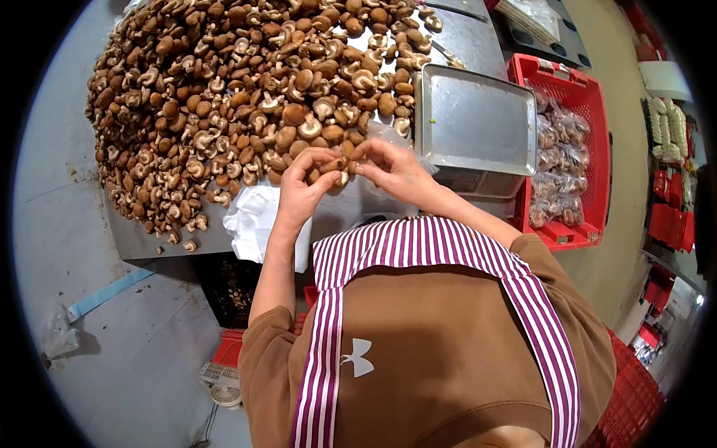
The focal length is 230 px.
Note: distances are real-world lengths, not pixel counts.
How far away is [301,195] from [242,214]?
372 mm

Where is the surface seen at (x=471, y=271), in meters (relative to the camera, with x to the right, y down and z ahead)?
(0.109, 0.049, 0.210)

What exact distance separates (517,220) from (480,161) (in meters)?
0.30

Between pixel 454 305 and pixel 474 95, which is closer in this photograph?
pixel 454 305

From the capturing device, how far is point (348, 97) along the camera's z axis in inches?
19.89

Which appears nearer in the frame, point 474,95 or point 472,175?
point 474,95

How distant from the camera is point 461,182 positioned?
0.54 metres

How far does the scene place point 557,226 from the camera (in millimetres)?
622

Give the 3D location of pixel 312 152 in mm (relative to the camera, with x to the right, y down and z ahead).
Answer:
(-77, -107, 329)

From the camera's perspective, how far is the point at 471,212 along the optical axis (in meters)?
0.33

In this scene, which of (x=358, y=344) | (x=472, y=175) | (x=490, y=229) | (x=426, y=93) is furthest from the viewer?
(x=472, y=175)

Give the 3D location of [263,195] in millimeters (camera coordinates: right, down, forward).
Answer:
(-269, -75, 570)

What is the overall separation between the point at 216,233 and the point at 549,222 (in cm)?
127.3

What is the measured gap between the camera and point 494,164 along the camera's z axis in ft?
1.54

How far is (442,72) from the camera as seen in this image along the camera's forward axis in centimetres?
41.4

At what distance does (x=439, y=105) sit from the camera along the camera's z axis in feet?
1.44

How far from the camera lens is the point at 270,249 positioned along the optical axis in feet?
1.11

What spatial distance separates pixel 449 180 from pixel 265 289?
1.558 ft

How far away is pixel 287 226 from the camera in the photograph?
0.33 metres

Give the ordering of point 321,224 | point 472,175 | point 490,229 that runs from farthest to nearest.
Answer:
point 321,224
point 472,175
point 490,229

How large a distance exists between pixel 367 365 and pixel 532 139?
61.7cm

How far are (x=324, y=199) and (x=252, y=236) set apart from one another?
0.754 ft
